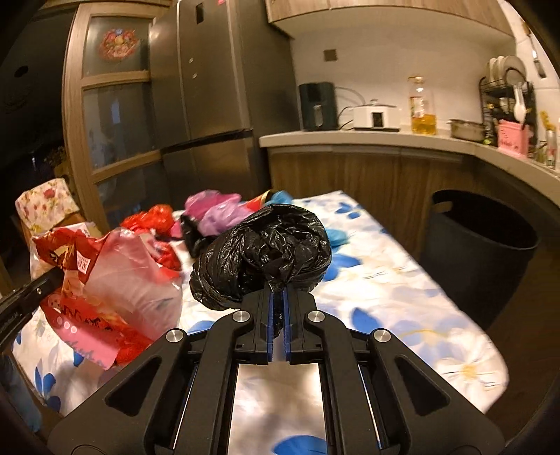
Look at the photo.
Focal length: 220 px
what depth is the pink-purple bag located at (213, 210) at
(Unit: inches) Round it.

13 in

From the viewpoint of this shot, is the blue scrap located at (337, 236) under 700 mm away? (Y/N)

Y

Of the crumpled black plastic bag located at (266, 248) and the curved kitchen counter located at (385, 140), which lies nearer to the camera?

the crumpled black plastic bag

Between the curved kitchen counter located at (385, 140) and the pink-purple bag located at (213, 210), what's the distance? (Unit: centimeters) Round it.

73 cm

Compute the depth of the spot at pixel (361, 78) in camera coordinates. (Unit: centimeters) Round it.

107 cm

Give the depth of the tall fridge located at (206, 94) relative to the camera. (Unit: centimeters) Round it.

86 cm

